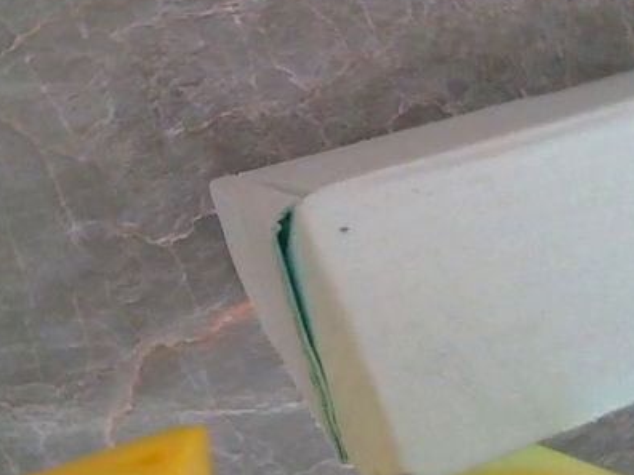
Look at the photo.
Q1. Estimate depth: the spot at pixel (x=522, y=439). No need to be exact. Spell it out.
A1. seven centimetres

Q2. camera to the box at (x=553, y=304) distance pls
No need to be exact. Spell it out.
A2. eight centimetres

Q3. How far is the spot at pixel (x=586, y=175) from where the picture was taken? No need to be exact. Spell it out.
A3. eight centimetres

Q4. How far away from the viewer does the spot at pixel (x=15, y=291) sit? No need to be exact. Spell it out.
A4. eighteen centimetres

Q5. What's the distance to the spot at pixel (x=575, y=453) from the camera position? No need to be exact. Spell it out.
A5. twenty-four centimetres

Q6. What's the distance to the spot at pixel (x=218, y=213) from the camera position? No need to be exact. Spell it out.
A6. nineteen centimetres

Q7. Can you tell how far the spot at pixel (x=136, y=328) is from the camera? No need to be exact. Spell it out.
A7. nineteen centimetres

